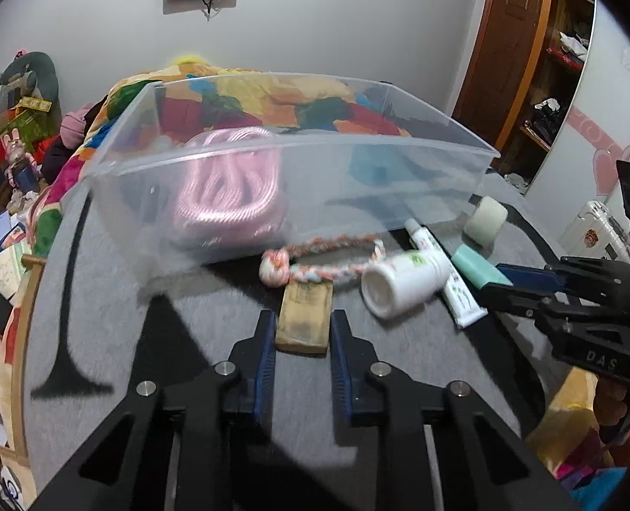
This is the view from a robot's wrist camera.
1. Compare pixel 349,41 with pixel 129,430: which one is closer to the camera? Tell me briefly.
Checking pixel 349,41 against pixel 129,430, the one with less depth is pixel 129,430.
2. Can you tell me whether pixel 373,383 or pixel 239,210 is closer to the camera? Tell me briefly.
Between pixel 373,383 and pixel 239,210, the lens is nearest to pixel 373,383.
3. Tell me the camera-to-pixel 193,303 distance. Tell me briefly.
Pixel 193,303 is at a depth of 5 in.
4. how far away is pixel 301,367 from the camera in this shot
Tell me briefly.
In camera coordinates, pixel 301,367 has a depth of 4 in.
